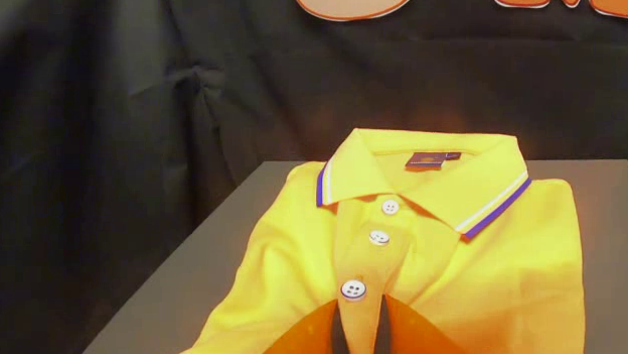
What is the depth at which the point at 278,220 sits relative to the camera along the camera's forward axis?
8.96 inches

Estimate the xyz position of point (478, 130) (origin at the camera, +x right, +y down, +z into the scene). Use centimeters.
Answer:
(38.4, -12.7, 70.1)

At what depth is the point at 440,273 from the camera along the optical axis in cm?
15.8

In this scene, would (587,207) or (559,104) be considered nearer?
(587,207)

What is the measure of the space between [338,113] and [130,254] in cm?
67.1

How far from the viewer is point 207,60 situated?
747 millimetres

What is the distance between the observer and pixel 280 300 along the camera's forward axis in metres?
0.16

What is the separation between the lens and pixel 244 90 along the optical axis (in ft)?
2.69

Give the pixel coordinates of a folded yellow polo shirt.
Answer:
(405, 282)

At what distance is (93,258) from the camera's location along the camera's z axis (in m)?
0.65

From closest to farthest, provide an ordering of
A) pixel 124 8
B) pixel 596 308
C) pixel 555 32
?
1. pixel 596 308
2. pixel 555 32
3. pixel 124 8

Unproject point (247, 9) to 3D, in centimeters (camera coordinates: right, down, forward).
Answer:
(-18.3, -47.5, 71.9)

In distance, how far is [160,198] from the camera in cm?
74.5

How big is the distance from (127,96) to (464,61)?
74.7cm

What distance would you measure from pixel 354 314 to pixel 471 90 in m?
0.69

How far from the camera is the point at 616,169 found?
235mm

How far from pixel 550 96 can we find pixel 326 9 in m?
0.56

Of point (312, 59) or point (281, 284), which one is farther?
point (312, 59)
